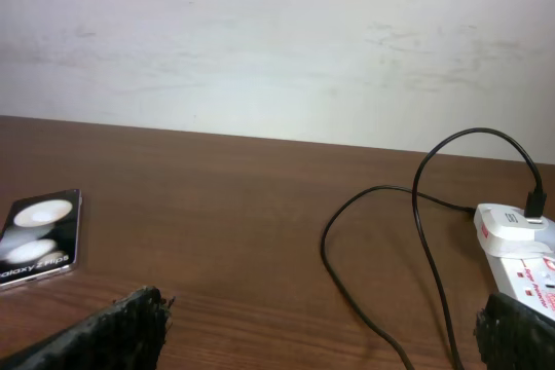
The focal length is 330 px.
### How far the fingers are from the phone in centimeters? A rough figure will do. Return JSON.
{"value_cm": 44}

